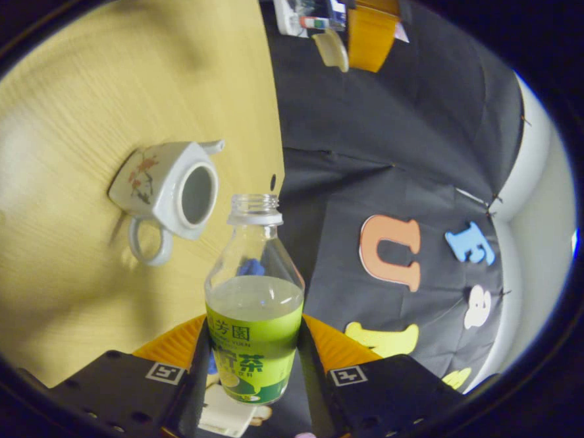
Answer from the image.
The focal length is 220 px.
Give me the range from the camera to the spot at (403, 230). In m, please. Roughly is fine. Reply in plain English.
From the viewpoint of this photo, the spot at (403, 230) is 0.84 meters away.

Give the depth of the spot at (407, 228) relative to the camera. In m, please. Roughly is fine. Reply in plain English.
In camera coordinates, the spot at (407, 228) has a depth of 0.85 meters.

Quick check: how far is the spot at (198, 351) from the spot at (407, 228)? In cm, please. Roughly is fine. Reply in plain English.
The real-world distance between the spot at (198, 351) and the spot at (407, 228) is approximately 96 centimeters.

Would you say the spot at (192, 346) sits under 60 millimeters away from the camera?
No.

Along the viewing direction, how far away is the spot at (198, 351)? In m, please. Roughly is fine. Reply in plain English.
The spot at (198, 351) is at a depth of 0.08 meters.

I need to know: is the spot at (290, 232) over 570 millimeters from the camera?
Yes.

